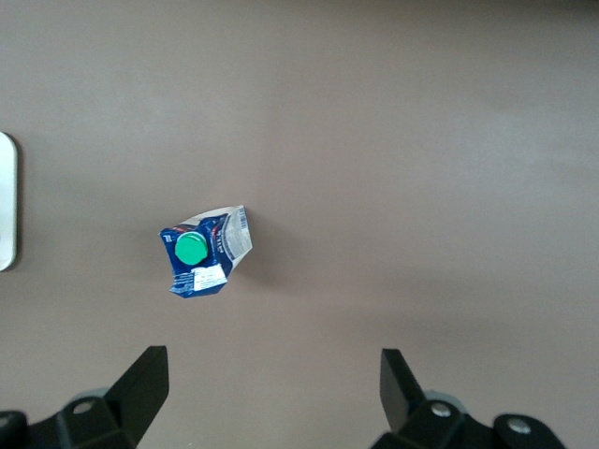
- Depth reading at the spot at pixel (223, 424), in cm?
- About 61.5 centimeters
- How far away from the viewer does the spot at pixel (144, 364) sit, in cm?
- About 13.1 centimeters
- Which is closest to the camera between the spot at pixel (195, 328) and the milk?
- The milk
